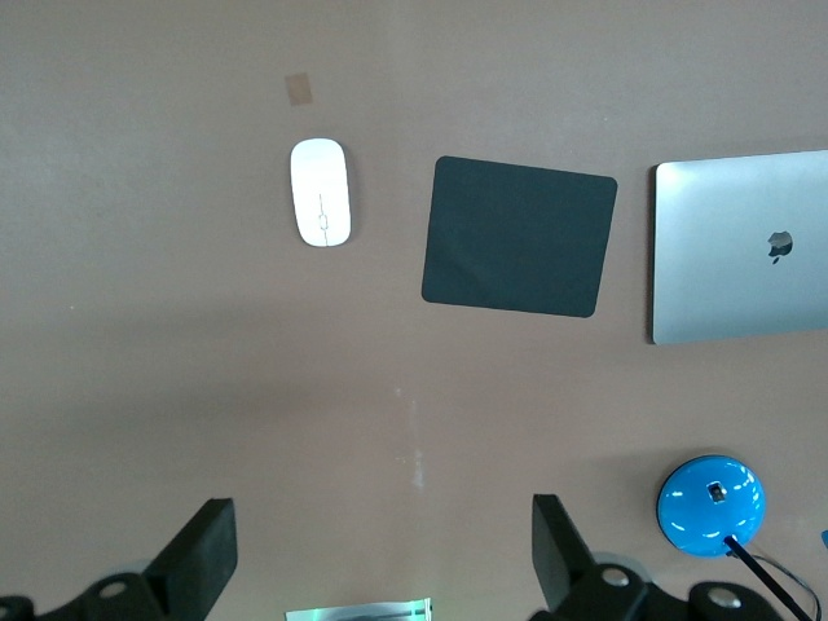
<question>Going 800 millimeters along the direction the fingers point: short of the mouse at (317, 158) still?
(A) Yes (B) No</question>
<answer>B</answer>
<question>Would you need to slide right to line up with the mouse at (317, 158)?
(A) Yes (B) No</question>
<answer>B</answer>
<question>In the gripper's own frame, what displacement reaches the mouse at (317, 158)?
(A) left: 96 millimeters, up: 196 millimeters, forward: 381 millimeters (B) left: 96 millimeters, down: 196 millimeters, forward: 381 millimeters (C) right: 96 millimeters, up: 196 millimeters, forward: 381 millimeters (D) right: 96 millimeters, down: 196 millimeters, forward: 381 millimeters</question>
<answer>A</answer>
